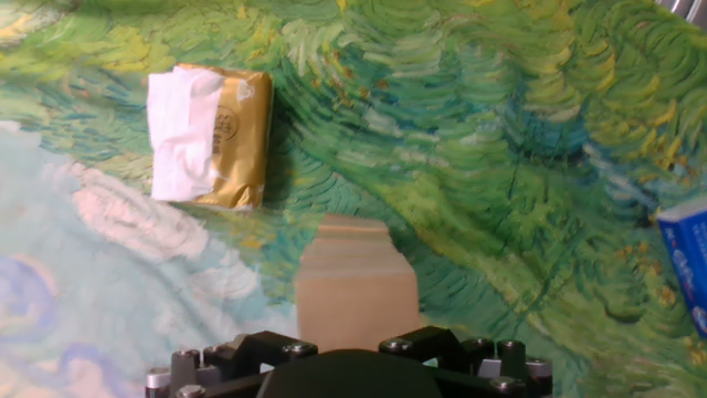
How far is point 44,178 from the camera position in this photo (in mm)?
523

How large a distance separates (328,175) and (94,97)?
0.255 meters

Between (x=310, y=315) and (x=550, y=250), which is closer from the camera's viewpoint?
(x=310, y=315)

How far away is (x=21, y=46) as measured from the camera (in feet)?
1.694

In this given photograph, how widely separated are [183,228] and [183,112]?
5.11 inches

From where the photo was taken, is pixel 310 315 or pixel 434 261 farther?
pixel 434 261

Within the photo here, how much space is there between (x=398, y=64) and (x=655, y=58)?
281 mm

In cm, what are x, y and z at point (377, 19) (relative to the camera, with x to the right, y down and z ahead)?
(2.2, -18.6, 53.4)

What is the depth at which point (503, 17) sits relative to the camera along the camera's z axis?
53.8cm

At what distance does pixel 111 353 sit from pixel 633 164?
59.7cm

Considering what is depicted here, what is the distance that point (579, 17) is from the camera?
1.778ft

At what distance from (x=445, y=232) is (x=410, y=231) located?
0.038 metres

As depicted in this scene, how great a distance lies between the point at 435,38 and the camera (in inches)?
21.09

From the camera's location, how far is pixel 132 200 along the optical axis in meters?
0.528

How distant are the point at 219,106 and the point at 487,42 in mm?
289

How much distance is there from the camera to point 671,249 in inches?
21.27

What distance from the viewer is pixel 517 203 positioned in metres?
0.542

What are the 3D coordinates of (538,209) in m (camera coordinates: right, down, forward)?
(0.197, 0.017, 0.543)

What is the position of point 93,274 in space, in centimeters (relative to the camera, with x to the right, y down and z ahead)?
(-27.8, 8.5, 52.9)

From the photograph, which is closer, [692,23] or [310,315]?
[310,315]

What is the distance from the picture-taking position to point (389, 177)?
0.537 m
